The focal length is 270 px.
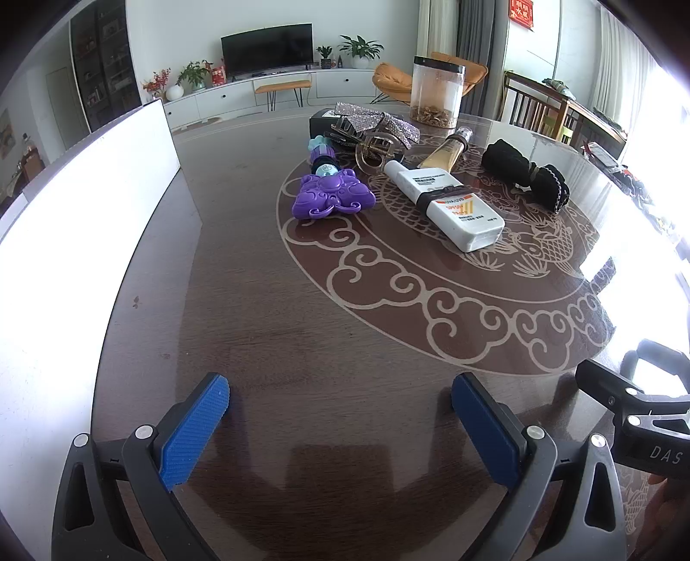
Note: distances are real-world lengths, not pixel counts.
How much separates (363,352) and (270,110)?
277.9 centimetres

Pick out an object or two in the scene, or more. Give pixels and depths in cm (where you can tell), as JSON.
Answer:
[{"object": "black velvet bow", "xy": [524, 172], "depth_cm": 20.9}, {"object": "gold tube", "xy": [444, 151], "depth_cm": 24.1}, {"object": "glittery silver bow", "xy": [378, 119], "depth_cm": 20.0}, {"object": "round brown table", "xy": [267, 310], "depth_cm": 13.8}, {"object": "clear jar", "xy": [435, 92]}, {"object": "black box", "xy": [323, 123], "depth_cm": 25.0}]

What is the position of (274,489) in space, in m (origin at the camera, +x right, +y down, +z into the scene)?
(-0.026, 0.078, 0.087)

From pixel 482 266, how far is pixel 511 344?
58mm

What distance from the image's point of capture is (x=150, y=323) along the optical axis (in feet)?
0.435

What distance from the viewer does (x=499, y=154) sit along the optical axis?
0.219 m

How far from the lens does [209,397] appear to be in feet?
0.296

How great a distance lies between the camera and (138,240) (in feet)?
0.584

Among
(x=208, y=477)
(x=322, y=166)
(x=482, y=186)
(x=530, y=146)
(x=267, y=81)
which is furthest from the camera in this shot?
(x=267, y=81)

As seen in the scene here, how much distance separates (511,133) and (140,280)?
645mm

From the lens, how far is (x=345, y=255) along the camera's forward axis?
161mm

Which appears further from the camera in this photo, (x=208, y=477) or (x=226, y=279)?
(x=226, y=279)

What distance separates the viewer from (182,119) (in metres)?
1.925

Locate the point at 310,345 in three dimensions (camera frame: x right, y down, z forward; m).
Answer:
(-0.013, 0.022, 0.126)

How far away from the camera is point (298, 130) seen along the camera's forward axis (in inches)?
12.23

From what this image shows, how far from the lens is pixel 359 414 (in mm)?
106

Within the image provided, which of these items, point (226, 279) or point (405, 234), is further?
point (405, 234)

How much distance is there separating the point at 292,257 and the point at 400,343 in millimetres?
83
